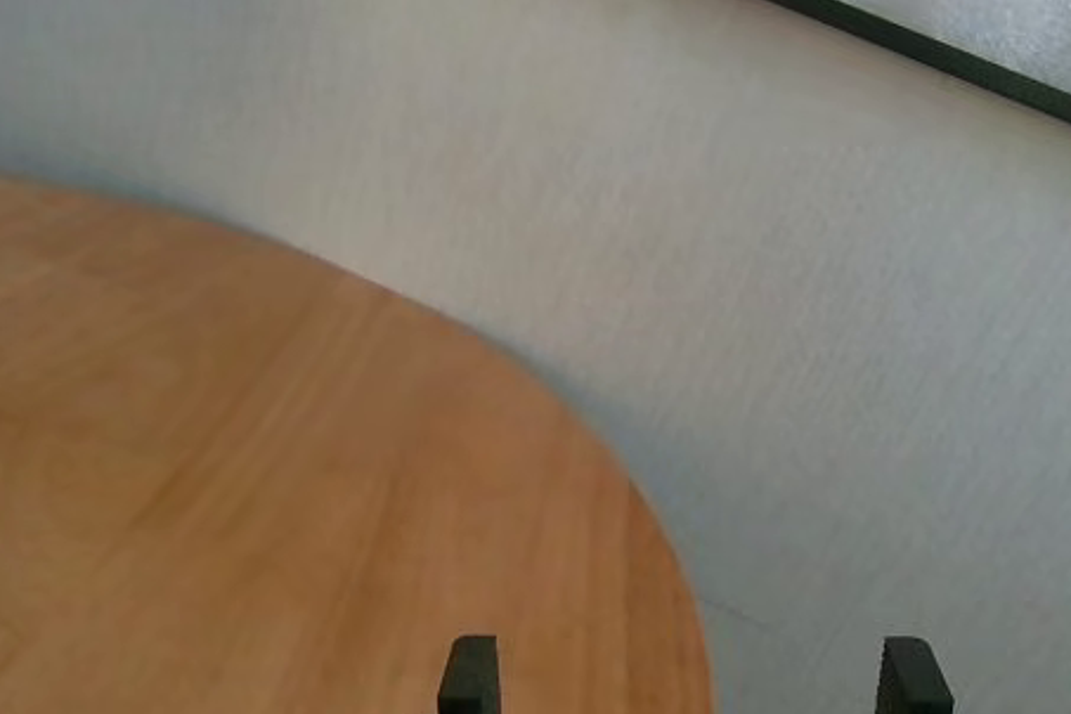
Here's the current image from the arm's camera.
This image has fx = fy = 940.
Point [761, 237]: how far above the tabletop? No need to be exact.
About 12 cm
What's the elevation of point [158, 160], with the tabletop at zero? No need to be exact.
About 2 cm
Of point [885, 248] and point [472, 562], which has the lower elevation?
Point [472, 562]
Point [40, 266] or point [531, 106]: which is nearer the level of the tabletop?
Point [40, 266]
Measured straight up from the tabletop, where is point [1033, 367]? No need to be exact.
About 11 cm
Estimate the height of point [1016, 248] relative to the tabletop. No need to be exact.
About 17 cm
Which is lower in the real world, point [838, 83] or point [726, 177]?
Point [726, 177]
